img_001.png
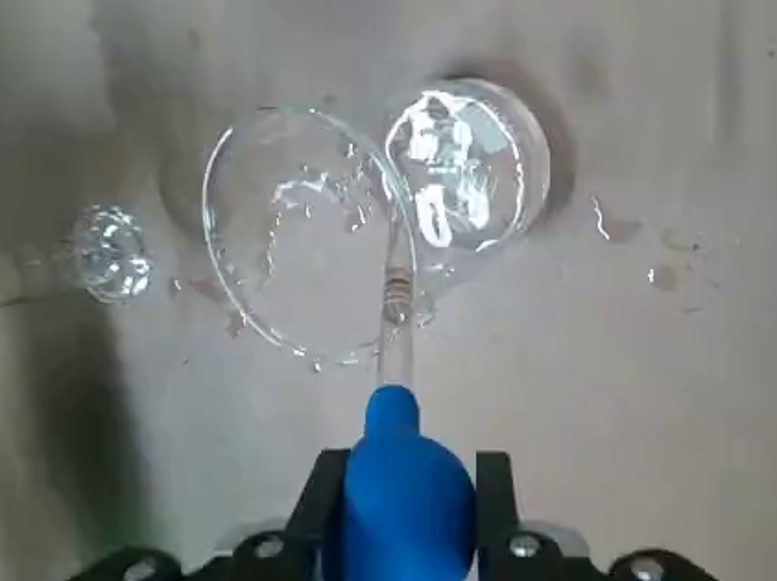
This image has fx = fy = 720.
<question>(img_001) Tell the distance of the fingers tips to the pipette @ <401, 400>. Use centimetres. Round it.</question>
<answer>2</answer>
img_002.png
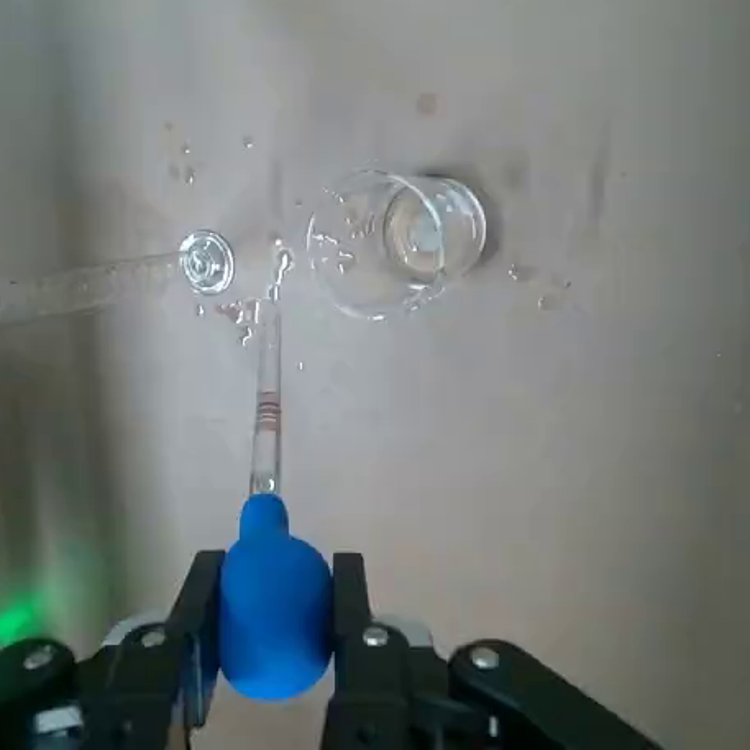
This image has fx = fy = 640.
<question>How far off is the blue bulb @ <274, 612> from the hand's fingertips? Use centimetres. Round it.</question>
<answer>3</answer>
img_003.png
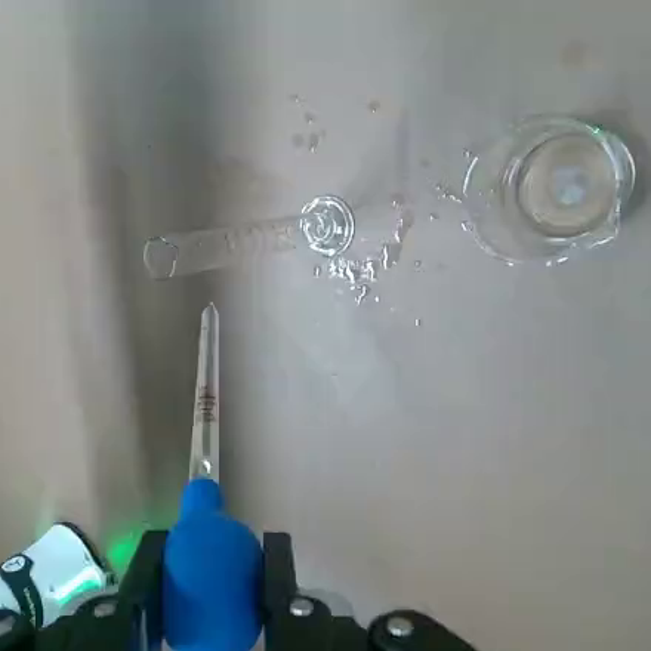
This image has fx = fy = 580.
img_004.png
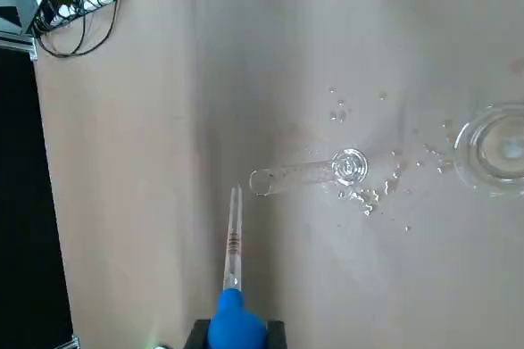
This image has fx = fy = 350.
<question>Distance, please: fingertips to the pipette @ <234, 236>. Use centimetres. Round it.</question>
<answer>8</answer>
